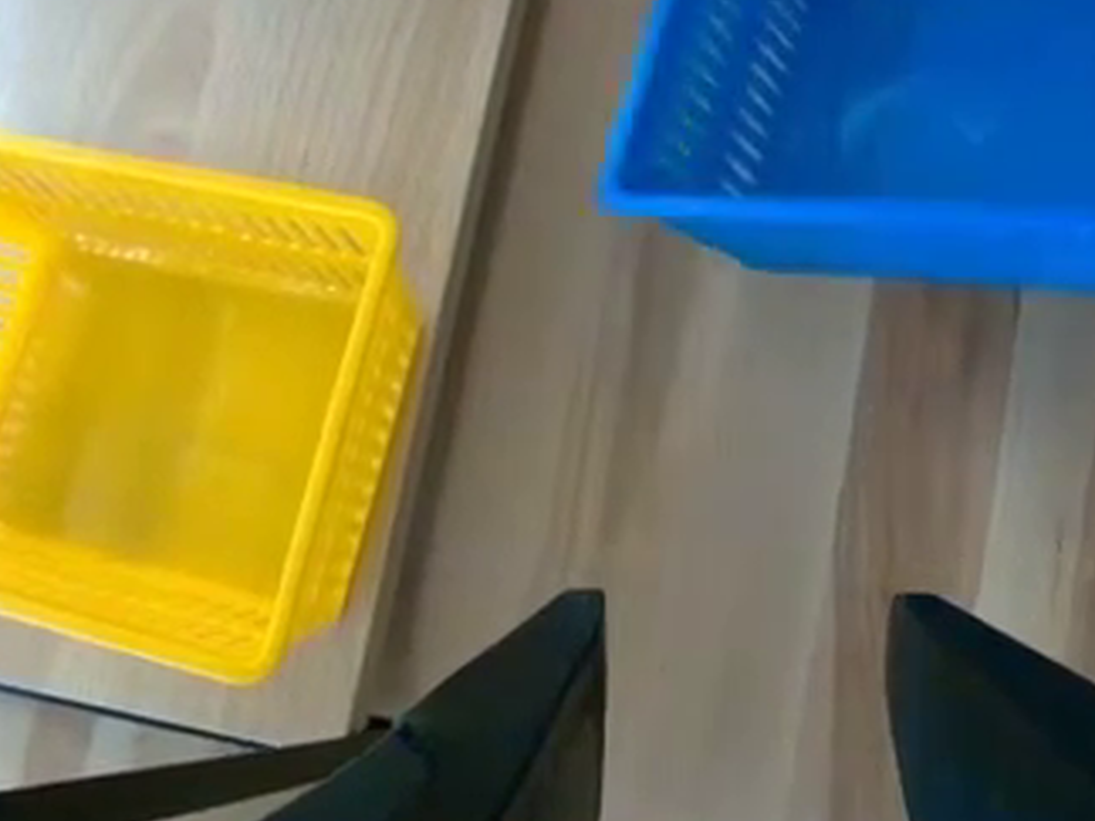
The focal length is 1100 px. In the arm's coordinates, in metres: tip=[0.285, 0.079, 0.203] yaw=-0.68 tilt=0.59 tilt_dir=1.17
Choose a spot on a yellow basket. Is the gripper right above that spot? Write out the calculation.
Yellow basket: at (76, 430)
Going straight down, the gripper lands at: (837, 679)
Gap right in the picture ≈ -0.223 m
Gap up in the picture ≈ 0.073 m
Picture right, in the arm's axes = (cos(yaw), sin(yaw)) = (cos(-0.68), sin(-0.68)) = (0.778, -0.629)
Picture up, in the arm's axes = (-sin(yaw), cos(yaw)) = (0.629, 0.778)
Move = gap right * picture right + gap up * picture up = -0.223 * (0.778, -0.629) + 0.073 * (0.629, 0.778) = (-0.128, 0.197) m
Goal = tip + move = (0.285, 0.079) + (-0.128, 0.197) = (0.157, 0.276) m
Distance to move = sqrt((-0.128)^2 + 0.197^2) = 0.235 m
Lined up (within 0.02 m)? 0.235 >= 0.02, so no
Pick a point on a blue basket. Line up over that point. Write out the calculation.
Blue basket: at (1002, 69)
Going straight down, the gripper lands at: (837, 679)
Gap right in the picture ≈ 0.057 m
Gap up in the picture ≈ 0.187 m
Picture right, in the arm's axes = (cos(yaw), sin(yaw)) = (cos(-0.68), sin(-0.68)) = (0.778, -0.629)
Picture up, in the arm's axes = (-sin(yaw), cos(yaw)) = (0.629, 0.778)
Move = gap right * picture right + gap up * picture up = 0.057 * (0.778, -0.629) + 0.187 * (0.629, 0.778) = (0.162, 0.110) m
Goal = tip + move = (0.285, 0.079) + (0.162, 0.110) = (0.447, 0.189) m
Distance to move = sqrt(0.162^2 + 0.110^2) = 0.196 m
Lined up before the move (within 0.02 m)? 0.196 >= 0.02, so no
